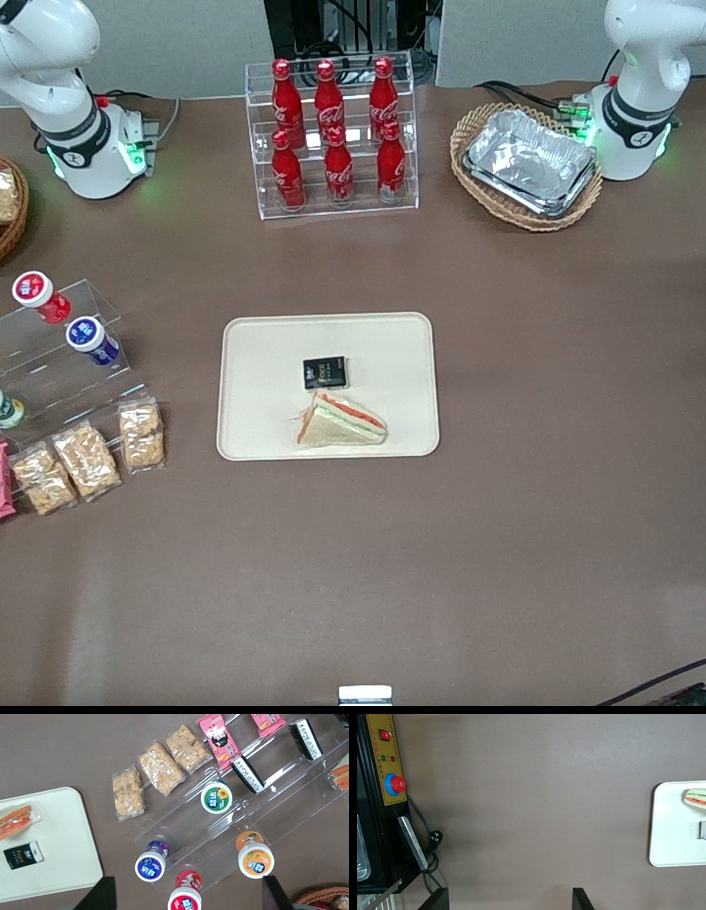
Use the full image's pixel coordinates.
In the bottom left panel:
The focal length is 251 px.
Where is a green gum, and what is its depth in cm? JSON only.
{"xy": [217, 798], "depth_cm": 43.4}
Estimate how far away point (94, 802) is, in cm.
61.6
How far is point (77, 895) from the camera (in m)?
0.658
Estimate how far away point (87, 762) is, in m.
0.601
